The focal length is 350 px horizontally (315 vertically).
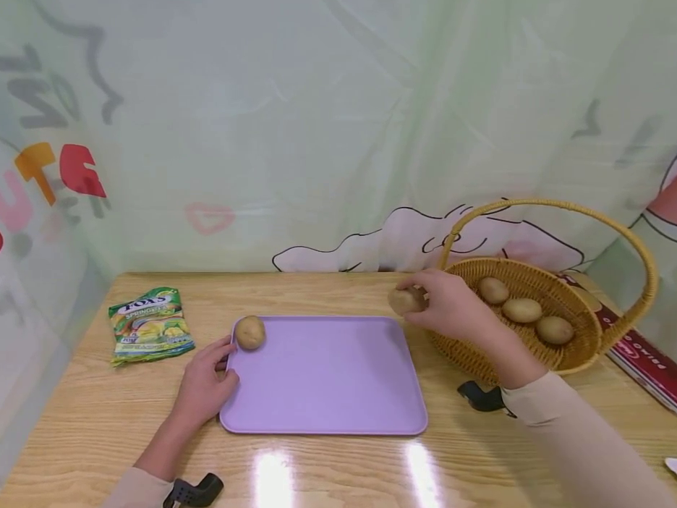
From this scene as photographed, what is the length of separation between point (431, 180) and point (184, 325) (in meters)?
0.505

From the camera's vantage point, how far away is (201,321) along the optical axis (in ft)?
2.047

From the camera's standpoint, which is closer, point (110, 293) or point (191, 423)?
point (191, 423)

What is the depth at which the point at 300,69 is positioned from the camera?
1.287 feet

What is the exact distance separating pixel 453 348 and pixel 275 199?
38.4 centimetres

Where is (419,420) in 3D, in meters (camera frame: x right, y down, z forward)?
(0.115, 0.264, 0.521)

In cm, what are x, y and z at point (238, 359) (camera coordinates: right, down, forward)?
(-16.7, 19.7, 56.2)

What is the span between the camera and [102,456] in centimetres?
43.7

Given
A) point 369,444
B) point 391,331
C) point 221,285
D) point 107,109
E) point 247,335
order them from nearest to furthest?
1. point 107,109
2. point 369,444
3. point 247,335
4. point 391,331
5. point 221,285

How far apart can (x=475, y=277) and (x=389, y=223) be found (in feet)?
0.652

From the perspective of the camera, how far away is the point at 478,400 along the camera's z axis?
0.461 meters

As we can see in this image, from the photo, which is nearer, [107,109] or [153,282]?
[107,109]

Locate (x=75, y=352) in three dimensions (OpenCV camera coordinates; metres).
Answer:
(-0.454, 0.190, 0.538)

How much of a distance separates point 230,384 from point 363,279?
13.92 inches

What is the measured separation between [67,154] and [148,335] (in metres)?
0.343

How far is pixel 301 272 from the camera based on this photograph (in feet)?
2.461

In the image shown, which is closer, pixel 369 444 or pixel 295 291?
pixel 369 444

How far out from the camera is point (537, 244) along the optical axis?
0.722 metres

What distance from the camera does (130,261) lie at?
2.060 ft

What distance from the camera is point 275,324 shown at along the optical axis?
24.37 inches

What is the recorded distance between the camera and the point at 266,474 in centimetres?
44.8

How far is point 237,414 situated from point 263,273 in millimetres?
322

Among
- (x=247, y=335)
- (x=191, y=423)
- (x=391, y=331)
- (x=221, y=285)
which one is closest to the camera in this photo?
(x=191, y=423)
